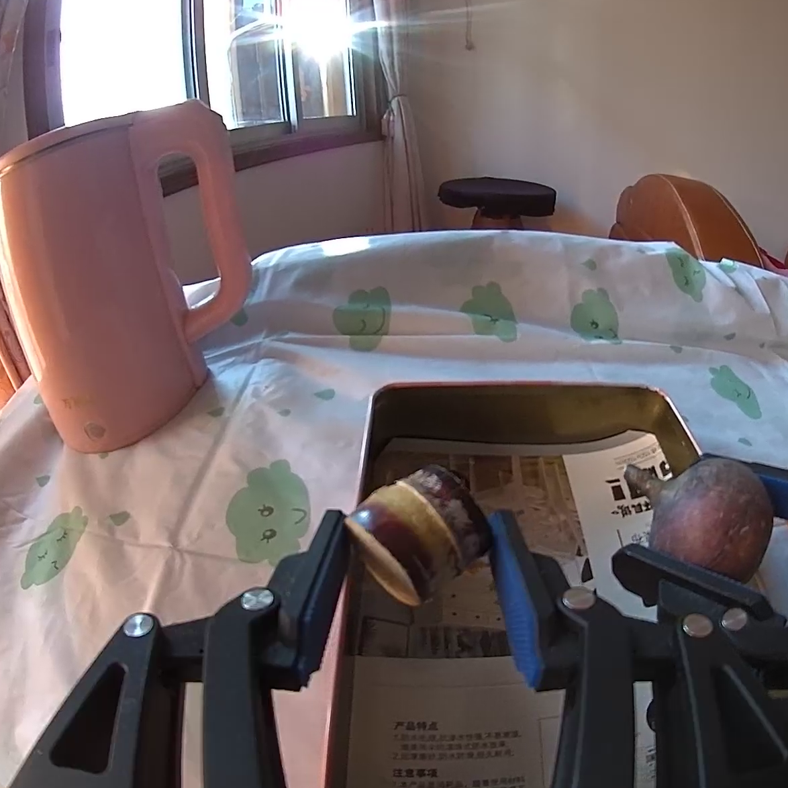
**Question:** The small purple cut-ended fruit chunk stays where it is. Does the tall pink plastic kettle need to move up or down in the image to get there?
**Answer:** down

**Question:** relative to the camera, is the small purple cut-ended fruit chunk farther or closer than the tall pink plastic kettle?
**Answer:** closer

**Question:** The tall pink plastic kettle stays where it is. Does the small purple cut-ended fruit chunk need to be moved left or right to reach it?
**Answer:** left

